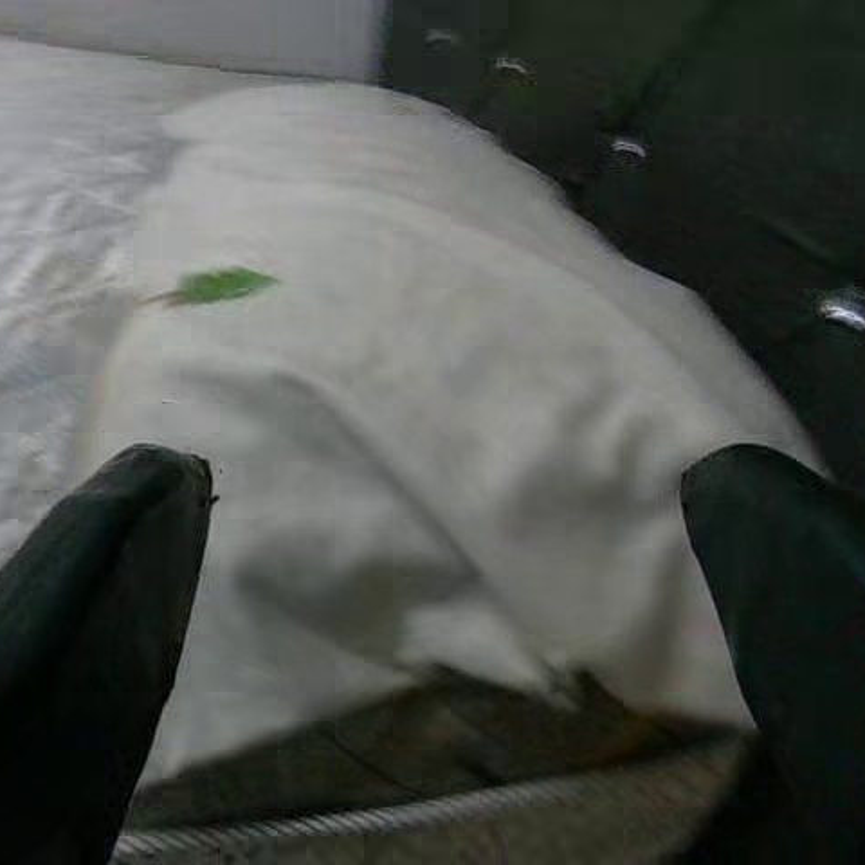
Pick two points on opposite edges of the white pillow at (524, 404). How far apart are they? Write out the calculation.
Physical size ≈ 30.3 cm
Endpoints: (86, 445), (762, 382)
Size in the image = √((762 − 86)² + (445 − 382)²) = 679 px
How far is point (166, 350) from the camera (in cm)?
29.0
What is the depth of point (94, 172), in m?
0.784
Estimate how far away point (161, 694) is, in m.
0.087
